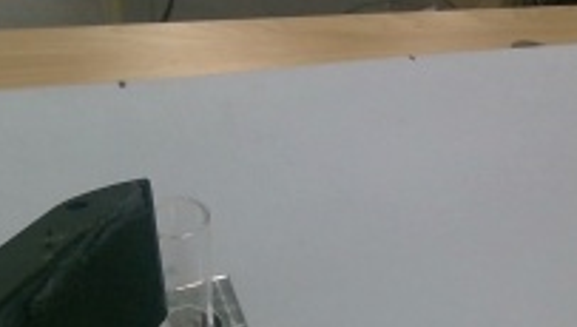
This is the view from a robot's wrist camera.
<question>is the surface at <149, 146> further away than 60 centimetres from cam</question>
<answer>No.</answer>
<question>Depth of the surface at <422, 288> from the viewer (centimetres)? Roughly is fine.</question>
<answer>28 centimetres.</answer>
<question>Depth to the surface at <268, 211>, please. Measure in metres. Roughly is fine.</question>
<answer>0.31 metres.</answer>
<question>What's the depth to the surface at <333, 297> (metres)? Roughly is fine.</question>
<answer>0.27 metres.</answer>
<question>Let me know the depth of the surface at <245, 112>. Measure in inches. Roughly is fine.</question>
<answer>15 inches.</answer>
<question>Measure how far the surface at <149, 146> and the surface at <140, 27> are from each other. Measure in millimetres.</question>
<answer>162 millimetres.</answer>
